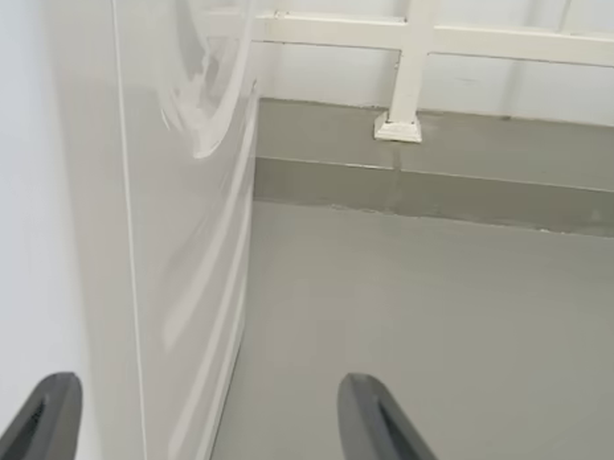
> Depth-wise, which is further back, the white railing seen at x=532, y=42 or the spot at x=177, y=343?
The white railing seen at x=532, y=42
> What's the camera's distance to the spot at x=162, y=46?
23.7 centimeters
> From the camera's point of view, how much farther is the spot at x=335, y=130 than the spot at x=64, y=415?
93.4 centimeters
